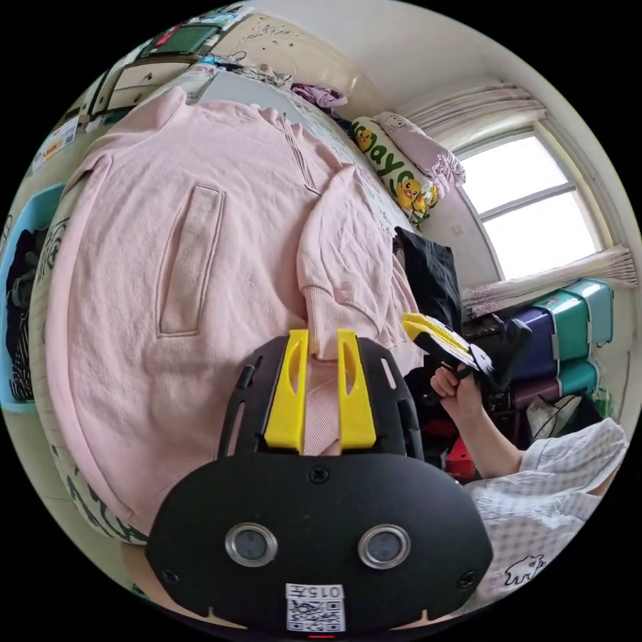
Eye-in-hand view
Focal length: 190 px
A string stretched from the spot at pixel (343, 217) to the spot at pixel (372, 194) would measure 0.54 metres.
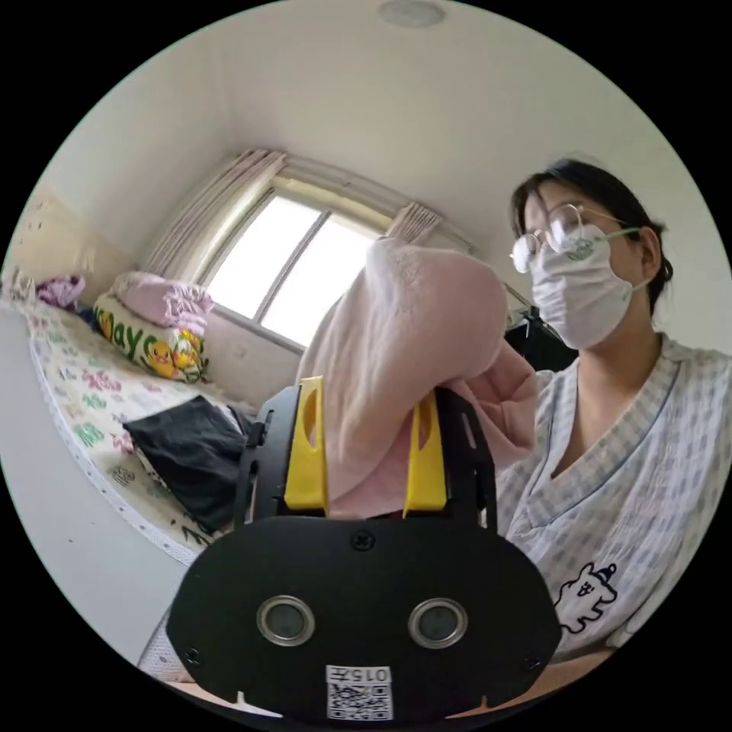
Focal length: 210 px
A string stretched from the spot at pixel (245, 246) to the spot at pixel (235, 431) would measure 2.18 metres.
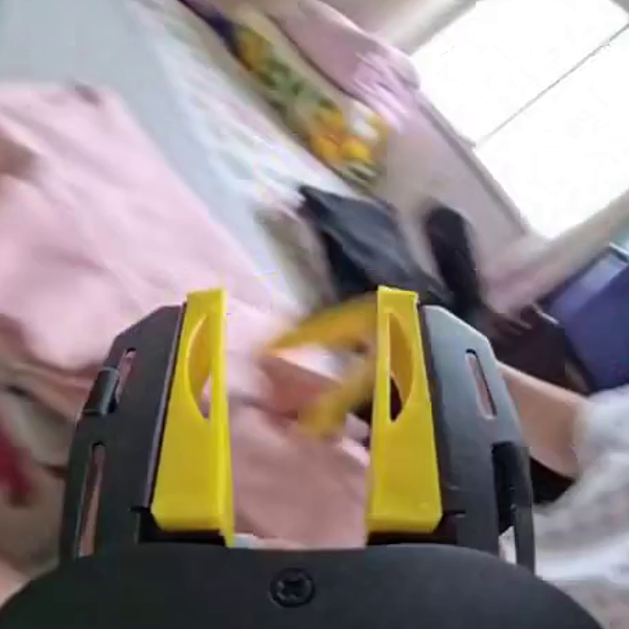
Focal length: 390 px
A string stretched from the spot at pixel (308, 105) to the spot at pixel (510, 43) would measure 1.53 metres.
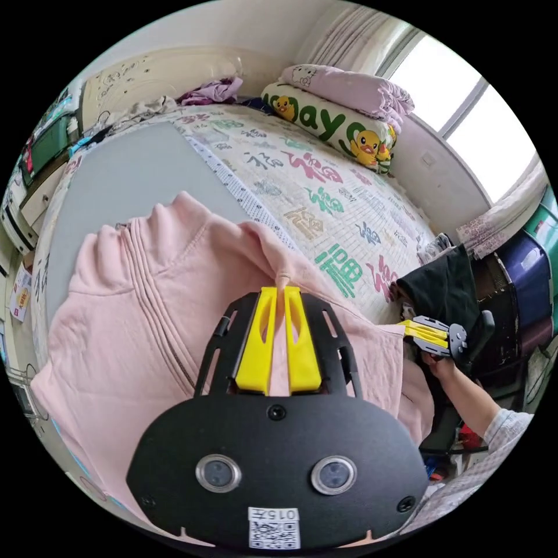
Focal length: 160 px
A string stretched from the spot at pixel (164, 374) to the spot at pixel (174, 271) would measure 0.15 metres.
